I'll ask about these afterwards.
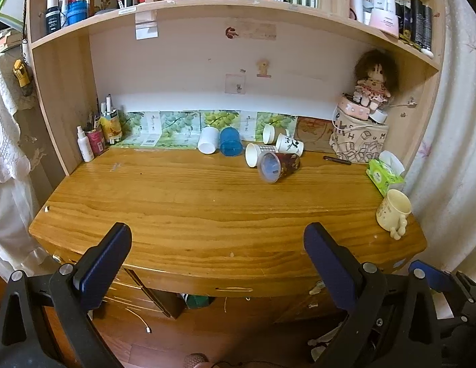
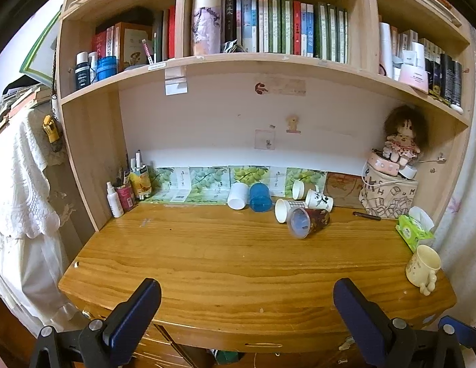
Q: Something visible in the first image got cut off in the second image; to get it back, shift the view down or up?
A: down
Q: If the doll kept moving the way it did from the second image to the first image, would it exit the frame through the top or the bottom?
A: the top
